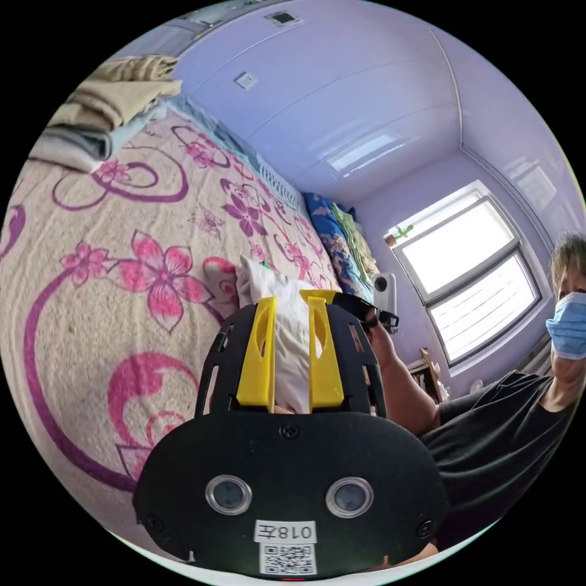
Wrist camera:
For point (258, 407) and point (255, 243), which is farther from the camera? point (255, 243)
Check whether the distance from the camera to point (169, 301) is below 30 cm. yes
Quick sanity check: point (187, 286) more than 10 cm out from the camera? yes
Distance of point (276, 189) from the lens in cm? A rough figure will do. Number only. 110
